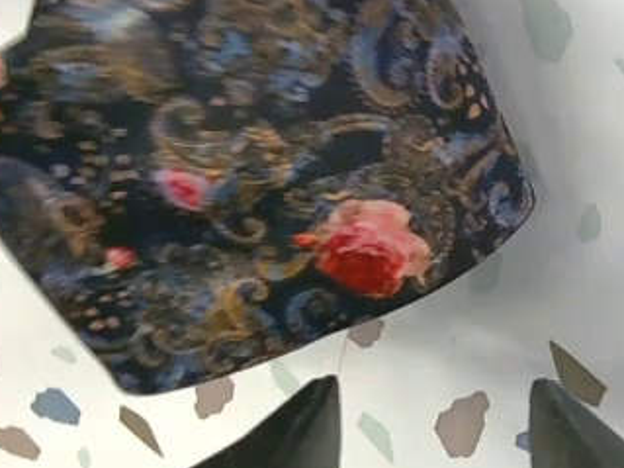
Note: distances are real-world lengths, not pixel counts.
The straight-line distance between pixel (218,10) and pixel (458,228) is 5.2 cm.
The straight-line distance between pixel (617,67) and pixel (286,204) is 7.2 cm.
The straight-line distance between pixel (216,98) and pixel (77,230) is 3.7 cm.
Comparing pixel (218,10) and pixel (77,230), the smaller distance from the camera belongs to pixel (218,10).
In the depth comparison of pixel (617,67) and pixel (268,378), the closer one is pixel (617,67).
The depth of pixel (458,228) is 13.3 cm.
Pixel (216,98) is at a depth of 12.1 cm.
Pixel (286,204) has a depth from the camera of 12.9 cm.
